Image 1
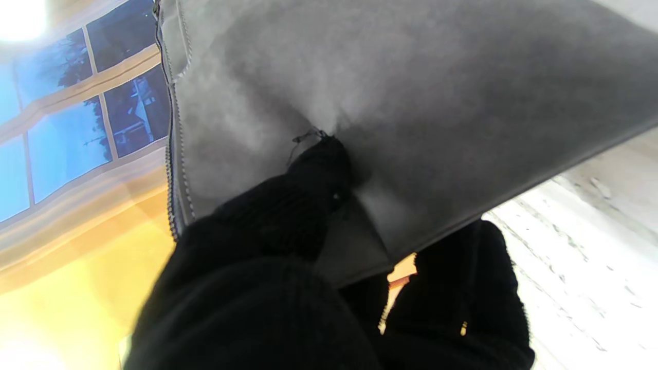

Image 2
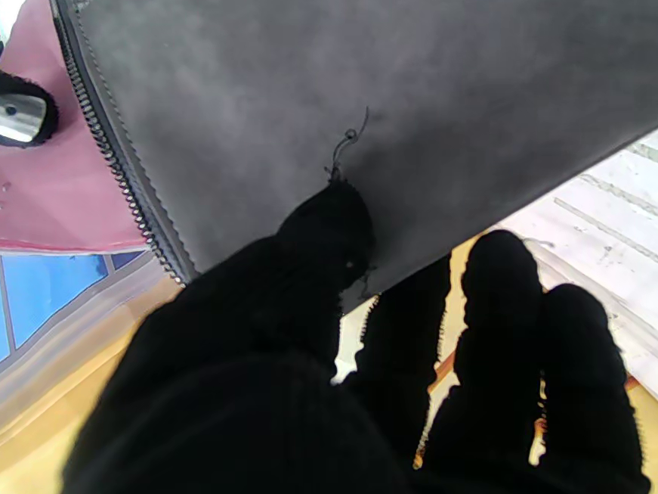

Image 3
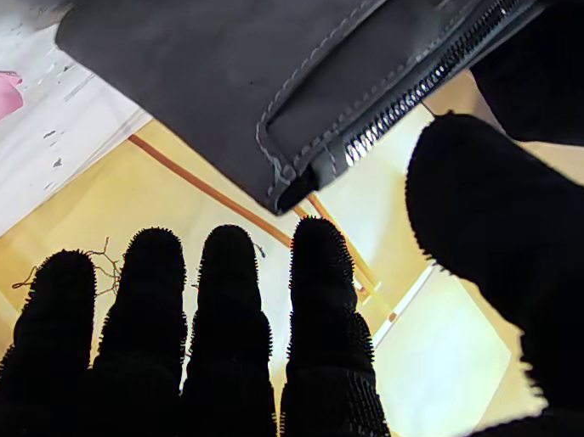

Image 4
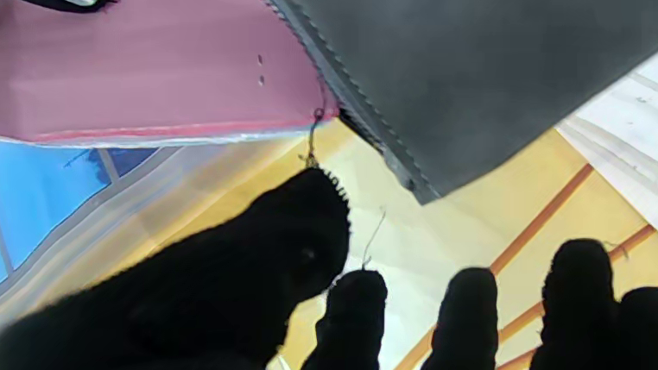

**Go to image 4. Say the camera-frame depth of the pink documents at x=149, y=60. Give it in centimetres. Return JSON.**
{"estimate_cm": 18.0}

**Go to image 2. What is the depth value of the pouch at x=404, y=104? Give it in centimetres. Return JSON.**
{"estimate_cm": 13.6}

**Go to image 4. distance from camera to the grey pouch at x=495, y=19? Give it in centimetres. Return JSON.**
{"estimate_cm": 12.3}

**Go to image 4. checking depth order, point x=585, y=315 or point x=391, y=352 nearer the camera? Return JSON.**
{"estimate": "point x=585, y=315"}

